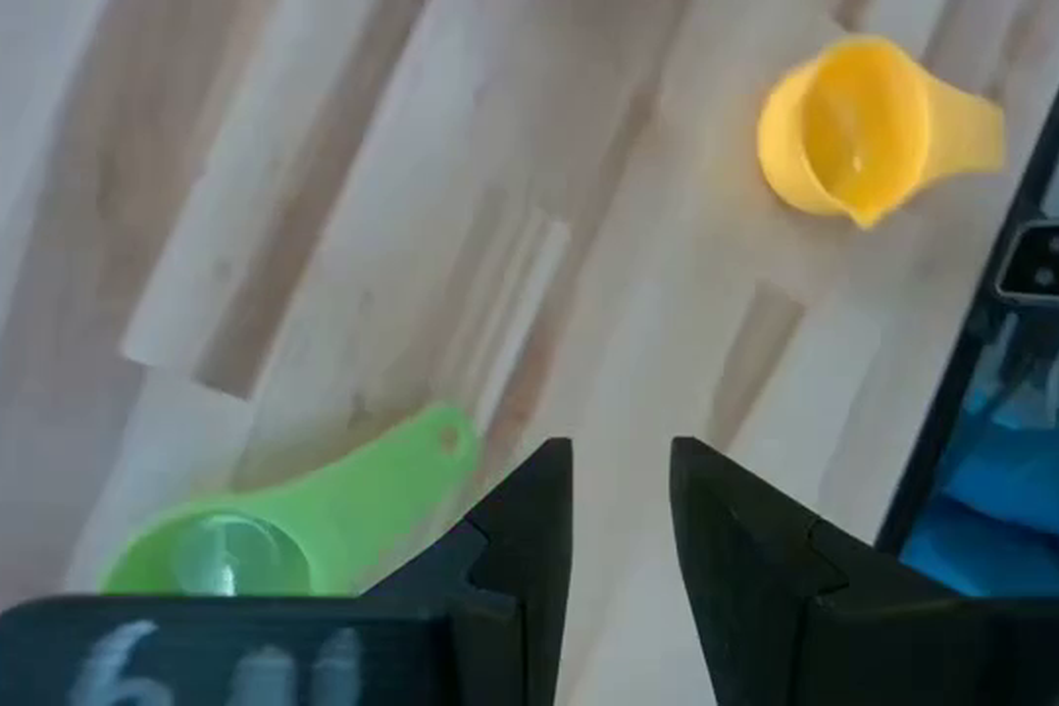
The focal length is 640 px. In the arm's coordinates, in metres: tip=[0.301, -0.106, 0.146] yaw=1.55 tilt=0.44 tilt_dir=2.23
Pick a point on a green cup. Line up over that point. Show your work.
Green cup: pixel (250, 557)
Spot straight below the gripper: (463, 377)
Offset right in the image ≈ -0.082 m
Offset up in the image ≈ -0.064 m
Image right, in the arm's axes = (cos(yaw), sin(yaw)) = (cos(1.55), sin(1.55)) = (0.021, 1.000)
Image up, in the arm's axes = (-sin(yaw), cos(yaw)) = (-1.000, 0.021)
Move = offset right · image right + offset up · image up = -0.082 · (0.021, 1.000) + (-0.064) · (-1.000, 0.021) = (0.062, -0.083) m
Target = tip + move = (0.301, -0.106) + (0.062, -0.083) = (0.363, -0.189) m
Length of the move = √(0.062² + (-0.083)²) = 0.104 m
Lined up to begin with (within 0.02 m)? 0.104 ≥ 0.02, so no
